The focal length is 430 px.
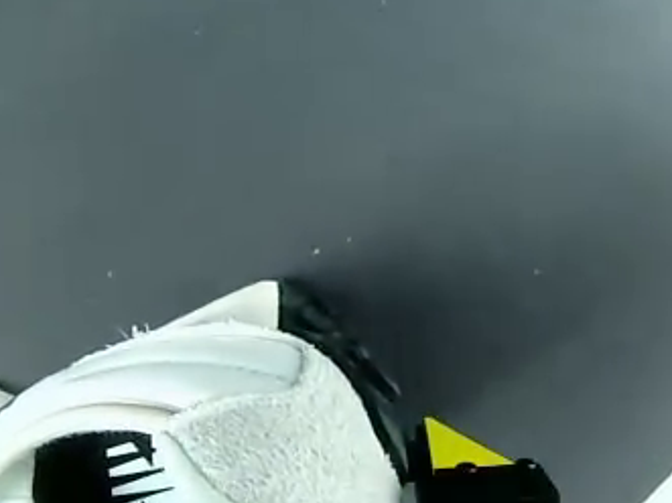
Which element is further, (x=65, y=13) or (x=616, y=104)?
(x=616, y=104)

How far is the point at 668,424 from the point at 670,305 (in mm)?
73

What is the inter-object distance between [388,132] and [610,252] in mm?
124

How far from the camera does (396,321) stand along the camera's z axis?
6.66 inches

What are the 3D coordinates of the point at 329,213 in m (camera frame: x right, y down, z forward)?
(-0.003, -0.015, 0.171)

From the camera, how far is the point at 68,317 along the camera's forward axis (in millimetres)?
156

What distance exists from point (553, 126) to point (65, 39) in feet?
0.817

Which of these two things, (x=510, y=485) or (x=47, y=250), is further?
(x=47, y=250)

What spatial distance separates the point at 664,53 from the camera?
20.3cm

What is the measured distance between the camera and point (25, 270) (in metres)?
0.156

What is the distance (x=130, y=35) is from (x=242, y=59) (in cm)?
6.0

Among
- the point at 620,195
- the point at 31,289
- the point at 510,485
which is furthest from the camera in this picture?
the point at 620,195

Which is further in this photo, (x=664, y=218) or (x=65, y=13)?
(x=664, y=218)

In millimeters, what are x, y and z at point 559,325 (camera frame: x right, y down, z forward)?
(102, 34, 176)

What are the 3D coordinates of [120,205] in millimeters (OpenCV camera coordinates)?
(-90, -19, 163)

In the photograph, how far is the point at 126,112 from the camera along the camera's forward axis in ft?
0.546

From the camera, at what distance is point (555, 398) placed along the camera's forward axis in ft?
0.566

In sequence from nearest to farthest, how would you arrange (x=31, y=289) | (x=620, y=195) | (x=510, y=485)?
(x=510, y=485), (x=31, y=289), (x=620, y=195)

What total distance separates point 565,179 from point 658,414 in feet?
0.479

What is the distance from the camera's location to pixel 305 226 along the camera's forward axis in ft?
0.555

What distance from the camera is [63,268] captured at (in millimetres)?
158

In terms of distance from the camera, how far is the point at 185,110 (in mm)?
169

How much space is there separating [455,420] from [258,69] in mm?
173
